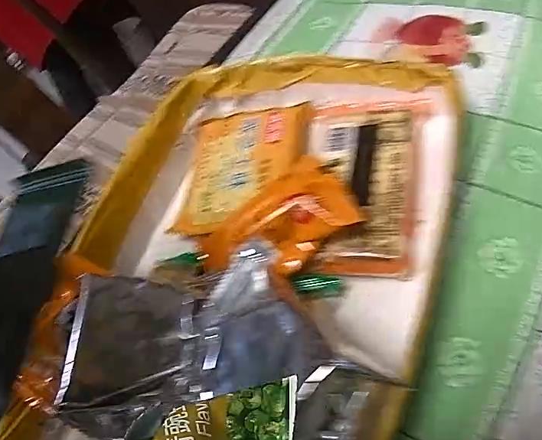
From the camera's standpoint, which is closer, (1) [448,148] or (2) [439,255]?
(2) [439,255]

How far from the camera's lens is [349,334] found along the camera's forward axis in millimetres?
210

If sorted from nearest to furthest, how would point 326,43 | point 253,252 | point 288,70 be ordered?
point 253,252 < point 288,70 < point 326,43

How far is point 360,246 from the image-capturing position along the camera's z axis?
0.714 feet

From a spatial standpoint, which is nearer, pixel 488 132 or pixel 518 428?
pixel 518 428

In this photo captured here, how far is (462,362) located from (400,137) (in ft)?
0.402

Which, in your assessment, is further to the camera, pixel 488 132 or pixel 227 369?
pixel 488 132

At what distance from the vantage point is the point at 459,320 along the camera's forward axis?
20.0 centimetres

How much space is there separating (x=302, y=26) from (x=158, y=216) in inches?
9.10

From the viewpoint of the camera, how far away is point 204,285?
224 mm

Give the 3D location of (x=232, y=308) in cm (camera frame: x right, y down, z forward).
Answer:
(-1.6, 3.8, 19.7)

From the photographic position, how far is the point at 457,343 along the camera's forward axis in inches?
7.62

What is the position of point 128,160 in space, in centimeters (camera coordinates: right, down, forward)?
(-8.9, -4.1, 29.1)

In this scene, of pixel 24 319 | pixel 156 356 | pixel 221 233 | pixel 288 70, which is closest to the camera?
pixel 24 319

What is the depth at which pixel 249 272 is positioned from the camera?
0.682 ft

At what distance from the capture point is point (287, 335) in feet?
0.549

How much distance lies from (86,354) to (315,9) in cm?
37.1

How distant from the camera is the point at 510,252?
21.1 cm

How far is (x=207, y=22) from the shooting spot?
2.973ft

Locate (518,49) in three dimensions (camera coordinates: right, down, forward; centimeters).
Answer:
(18.1, -13.5, 29.7)

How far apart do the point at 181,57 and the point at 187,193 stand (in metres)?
0.656

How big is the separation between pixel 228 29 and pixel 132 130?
0.284 meters

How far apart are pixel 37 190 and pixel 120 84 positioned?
0.925 m
